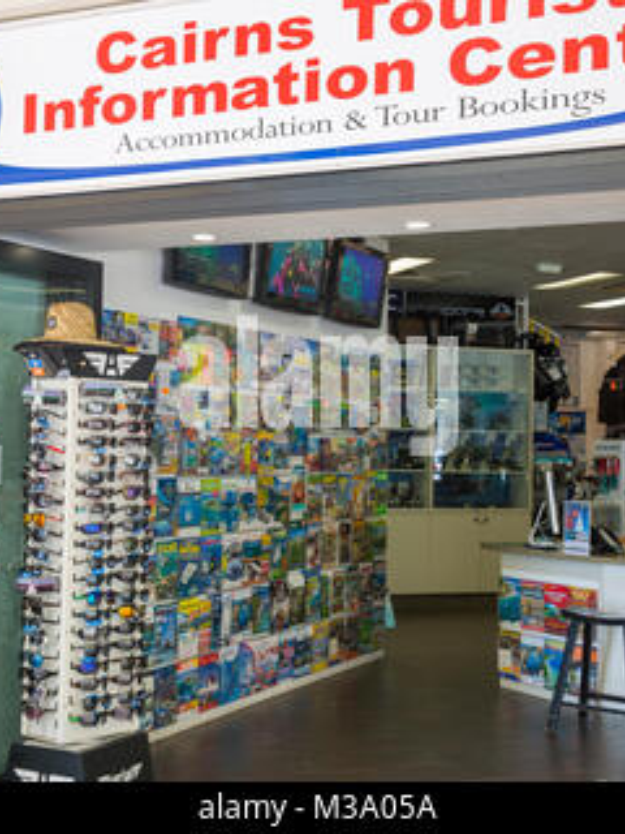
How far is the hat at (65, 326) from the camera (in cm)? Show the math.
Opposite edges: (27, 340), (114, 345)
Physical size ≈ 36.3 cm
Size in the image = √((114 − 27)² + (345 − 340)²) = 87 px
Focal length ≈ 1040 px
Depth = focal length × physical size / size in the image = 1040 × 36.3 / 87 = 433.9 cm
